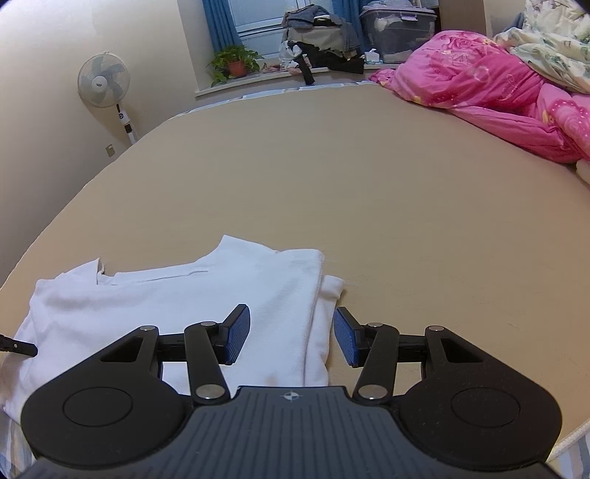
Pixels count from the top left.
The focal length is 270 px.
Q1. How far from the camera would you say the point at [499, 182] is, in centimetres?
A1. 42.5 centimetres

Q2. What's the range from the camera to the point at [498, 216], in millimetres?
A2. 351 millimetres

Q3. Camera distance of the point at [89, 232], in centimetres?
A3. 51.9 centimetres

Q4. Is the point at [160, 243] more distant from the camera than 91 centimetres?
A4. Nope

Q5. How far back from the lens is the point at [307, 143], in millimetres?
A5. 650 millimetres

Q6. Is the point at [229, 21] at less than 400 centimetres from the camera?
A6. Yep

